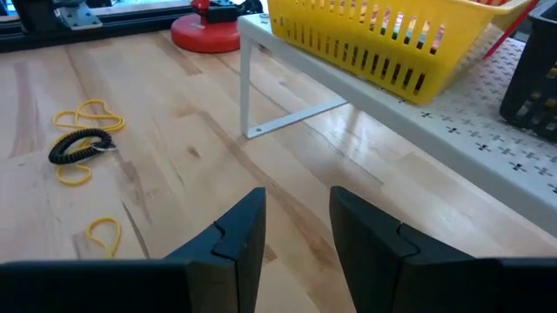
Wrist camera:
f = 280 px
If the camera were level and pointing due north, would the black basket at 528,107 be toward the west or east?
East.

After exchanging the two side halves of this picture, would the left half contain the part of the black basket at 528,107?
Yes.

